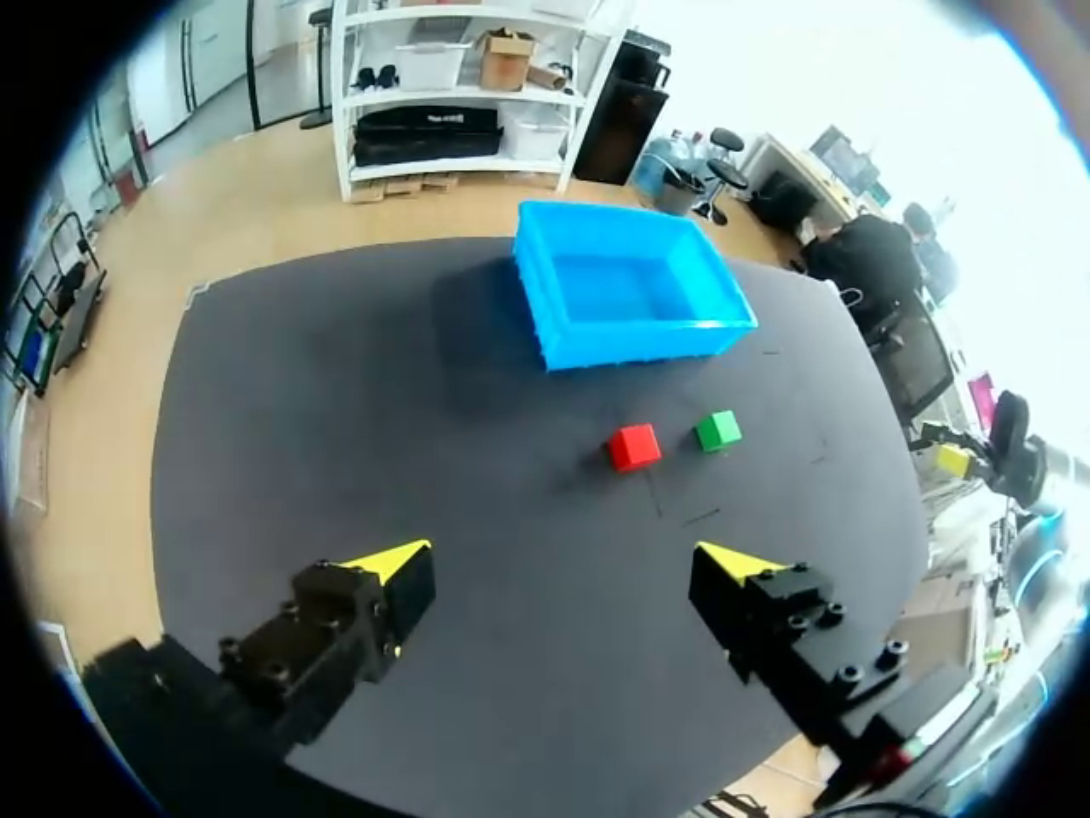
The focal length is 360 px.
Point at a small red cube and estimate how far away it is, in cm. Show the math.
Position in the image: (634, 447)
Edges: (627, 426), (639, 467)
Size in pixels = √((639 - 627)² + (467 - 426)²) = 43 px
Physical size ≈ 3.4 cm
Depth = focal length · physical size / size in pixels = 360 · 3.4 / 43 = 28.5 cm
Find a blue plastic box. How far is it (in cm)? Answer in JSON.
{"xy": [625, 285], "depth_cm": 39.1}
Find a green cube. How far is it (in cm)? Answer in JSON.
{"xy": [717, 430], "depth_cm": 31.4}
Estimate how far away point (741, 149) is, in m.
1.601
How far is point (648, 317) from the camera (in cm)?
38.0
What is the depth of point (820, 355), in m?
0.478
